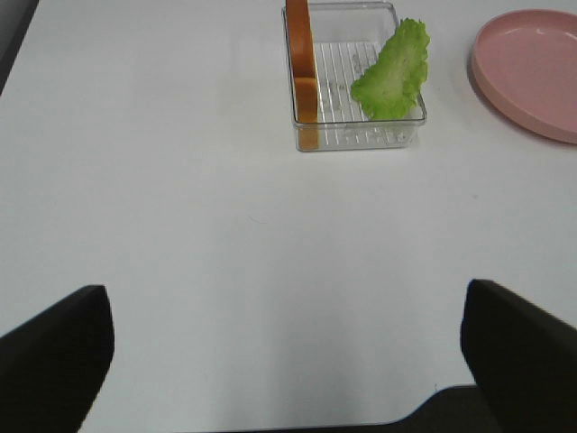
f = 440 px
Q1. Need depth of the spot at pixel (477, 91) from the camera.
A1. around 51.9 cm

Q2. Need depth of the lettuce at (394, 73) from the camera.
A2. around 49.0 cm

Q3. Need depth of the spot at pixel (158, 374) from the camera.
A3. around 34.7 cm

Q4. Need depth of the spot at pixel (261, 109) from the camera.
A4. around 49.5 cm

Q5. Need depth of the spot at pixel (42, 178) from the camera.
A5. around 43.8 cm

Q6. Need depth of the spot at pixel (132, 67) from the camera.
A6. around 52.4 cm

